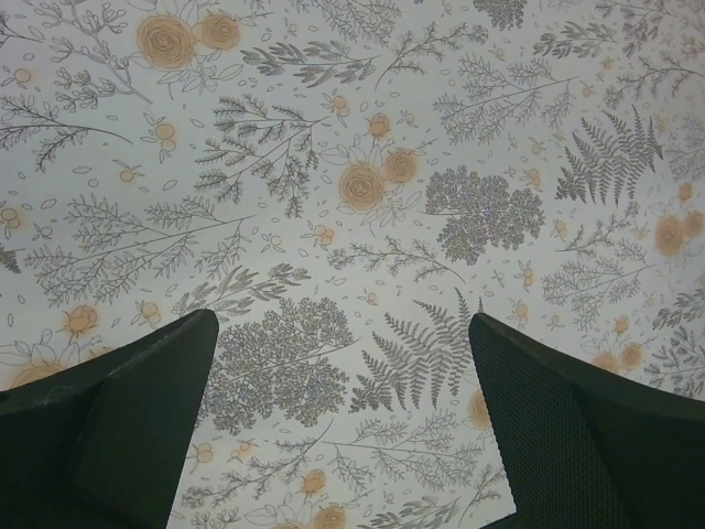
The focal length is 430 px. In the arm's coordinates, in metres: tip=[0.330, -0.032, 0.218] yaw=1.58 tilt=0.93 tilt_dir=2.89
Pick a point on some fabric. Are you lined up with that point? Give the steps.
Fabric: at (344, 175)
Spot straight below the gripper: (259, 292)
Gap right in the picture ≈ 0.069 m
Gap up in the picture ≈ 0.096 m
Picture right, in the arm's axes = (cos(yaw), sin(yaw)) = (cos(1.58), sin(1.58)) = (-0.009, 1.000)
Picture up, in the arm's axes = (-sin(yaw), cos(yaw)) = (-1.000, -0.009)
Move = gap right · picture right + gap up · picture up = 0.069 · (-0.009, 1.000) + 0.096 · (-1.000, -0.009) = (-0.097, 0.068) m
Target = tip + move = (0.330, -0.032) + (-0.097, 0.068) = (0.233, 0.036) m
Distance to move = √((-0.097)² + 0.068²) = 0.118 m
Lined up (within 0.02 m)? 0.118 ≥ 0.02, so no
